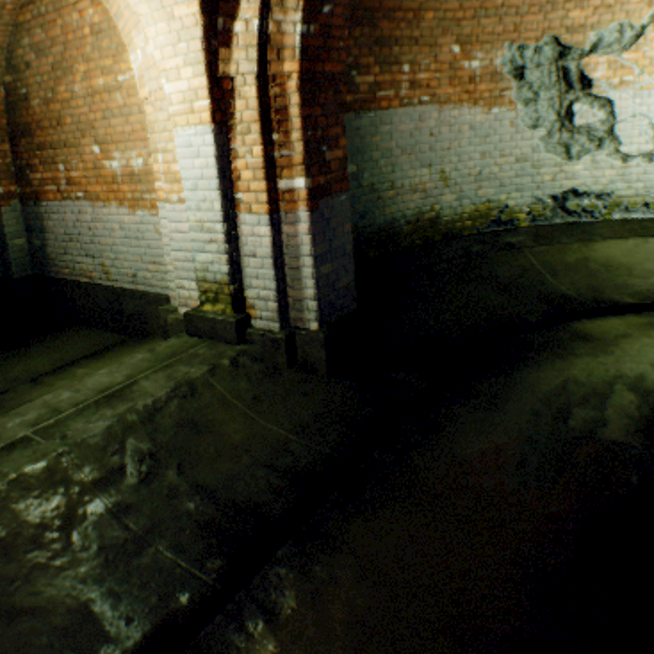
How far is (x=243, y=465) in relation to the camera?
3819 mm

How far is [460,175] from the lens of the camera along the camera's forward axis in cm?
717

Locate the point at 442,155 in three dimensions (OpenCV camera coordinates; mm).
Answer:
(1373, -2114, 6953)

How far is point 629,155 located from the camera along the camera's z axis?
7411 millimetres

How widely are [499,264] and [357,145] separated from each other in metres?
2.44

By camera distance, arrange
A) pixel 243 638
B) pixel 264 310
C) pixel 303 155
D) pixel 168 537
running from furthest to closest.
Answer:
pixel 264 310 > pixel 303 155 > pixel 168 537 > pixel 243 638

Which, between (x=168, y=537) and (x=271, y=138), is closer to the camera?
(x=168, y=537)

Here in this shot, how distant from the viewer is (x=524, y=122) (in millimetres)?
7203

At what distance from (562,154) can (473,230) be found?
4.79 ft

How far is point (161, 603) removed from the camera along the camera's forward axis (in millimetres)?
2845

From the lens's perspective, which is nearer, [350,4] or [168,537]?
[168,537]

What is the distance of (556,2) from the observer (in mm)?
6612

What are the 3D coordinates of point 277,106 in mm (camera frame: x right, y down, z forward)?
(-407, -1774, 4340)

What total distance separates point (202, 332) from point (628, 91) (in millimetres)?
5929

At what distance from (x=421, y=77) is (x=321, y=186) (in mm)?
2747

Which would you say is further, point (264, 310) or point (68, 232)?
point (68, 232)

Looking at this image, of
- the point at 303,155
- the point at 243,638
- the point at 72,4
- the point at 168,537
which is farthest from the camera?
the point at 72,4

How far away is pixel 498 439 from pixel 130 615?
8.79 ft

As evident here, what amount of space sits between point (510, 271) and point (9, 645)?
6.22 metres

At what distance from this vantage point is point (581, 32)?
6.84 m

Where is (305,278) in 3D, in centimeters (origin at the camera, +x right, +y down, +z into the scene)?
(-20, -42, 477)

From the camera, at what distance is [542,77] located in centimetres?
702

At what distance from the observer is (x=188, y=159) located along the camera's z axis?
15.2ft
